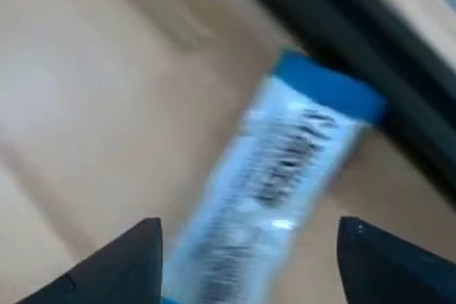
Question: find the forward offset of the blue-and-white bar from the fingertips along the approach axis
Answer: 0.4 inches

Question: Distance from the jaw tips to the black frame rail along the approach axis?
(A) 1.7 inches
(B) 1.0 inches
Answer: B

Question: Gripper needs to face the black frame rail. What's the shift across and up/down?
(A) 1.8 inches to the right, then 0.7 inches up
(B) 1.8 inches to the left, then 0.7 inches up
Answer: A

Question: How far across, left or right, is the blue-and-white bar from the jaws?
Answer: 0.1 inches to the right

